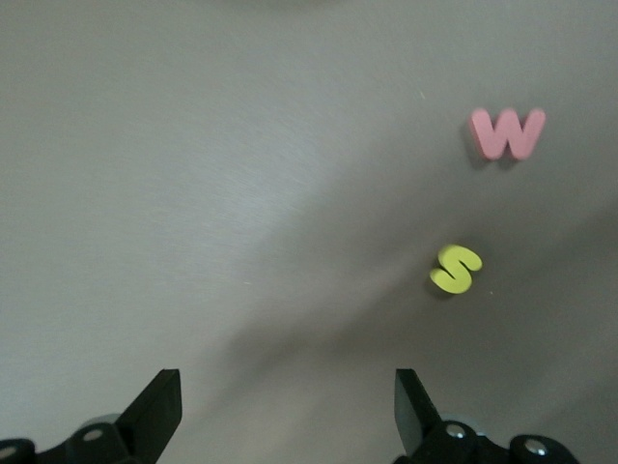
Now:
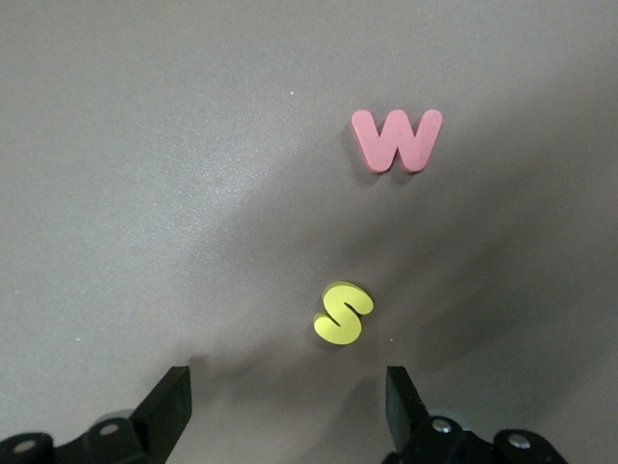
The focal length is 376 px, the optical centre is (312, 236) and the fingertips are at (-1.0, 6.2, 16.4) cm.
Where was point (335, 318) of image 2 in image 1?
[451, 272]
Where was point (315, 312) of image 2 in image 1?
[431, 268]
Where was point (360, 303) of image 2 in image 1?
[471, 261]
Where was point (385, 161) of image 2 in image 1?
[497, 151]
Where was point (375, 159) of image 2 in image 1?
[489, 148]
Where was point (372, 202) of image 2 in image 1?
[482, 183]
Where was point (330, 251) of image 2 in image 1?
[446, 220]
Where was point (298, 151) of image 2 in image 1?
[422, 141]
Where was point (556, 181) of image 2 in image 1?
out of view
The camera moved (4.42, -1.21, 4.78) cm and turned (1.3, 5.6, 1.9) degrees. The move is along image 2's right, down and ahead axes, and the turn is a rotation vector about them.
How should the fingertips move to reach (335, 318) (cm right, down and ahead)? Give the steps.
In image 1: (451, 272)
Lens distortion: small
Without the rotation = (451, 272) rotated by (-1.3, -5.6, -1.9) degrees = (412, 275)
Disparity in x = 412 - 335 = 77 px
Pixels from centre = 412 - 312 = 100 px
Depth = (focal length * move right - pixels from centre * move ahead) / disparity = (376 * 4.42 - 100 * 4.78) / 77 = (1661.92 - 478) / 77 = 1183.92 / 77 = 15.4 cm
Right of the camera = (x - centre x) * depth / focal length = (335 - 312) * 15.4 / 376 = 0.9 cm
Down from the camera = (y - centre y) * depth / focal length = (318 - 236) * 15.4 / 376 = 3.4 cm
From the fingertips = (right, down, depth) - fingertips = (0.9, 3.4, 15.4) - (-1.0, 6.2, 16.4) = (1.9, -2.8, -1.0) cm
Between the fingers? no
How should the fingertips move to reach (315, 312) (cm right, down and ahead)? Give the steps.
In image 1: (431, 268)
Lens distortion: small
Without the rotation = (431, 268) rotated by (-1.3, -5.6, -1.9) degrees = (393, 272)
Disparity in x = 393 - 315 = 78 px
Pixels from centre = 393 - 312 = 81 px
Depth = (focal length * move right - pixels from centre * move ahead) / disparity = (376 * 4.42 - 81 * 4.78) / 78 = (1661.92 - 387.18) / 78 = 1274.74 / 78 = 16.3 cm
Right of the camera = (x - centre x) * depth / focal length = (315 - 312) * 16.3 / 376 = 0.1 cm
Down from the camera = (y - centre y) * depth / focal length = (312 - 236) * 16.3 / 376 = 3.3 cm
From the fingertips = (right, down, depth) - fingertips = (0.1, 3.3, 16.3) - (-1.0, 6.2, 16.4) = (1.1, -2.9, -0.1) cm
Between the fingers? no
